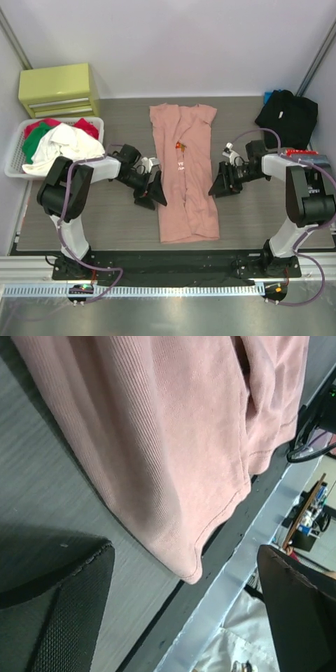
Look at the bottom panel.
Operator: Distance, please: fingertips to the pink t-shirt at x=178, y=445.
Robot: approx. 2.0 in
